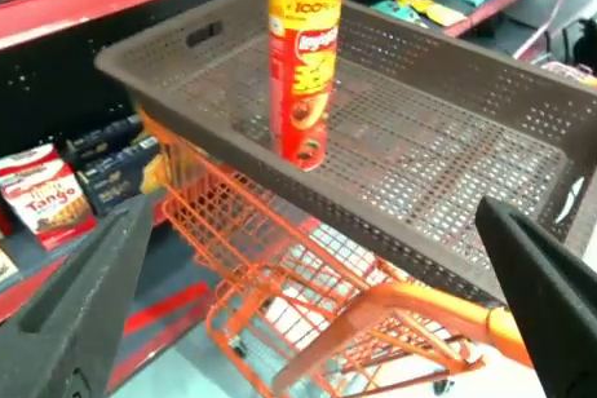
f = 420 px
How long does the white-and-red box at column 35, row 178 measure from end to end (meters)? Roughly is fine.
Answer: 0.16 m
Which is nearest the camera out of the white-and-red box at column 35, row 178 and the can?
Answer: the can
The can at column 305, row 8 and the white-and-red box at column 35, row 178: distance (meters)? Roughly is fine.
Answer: 0.51 m
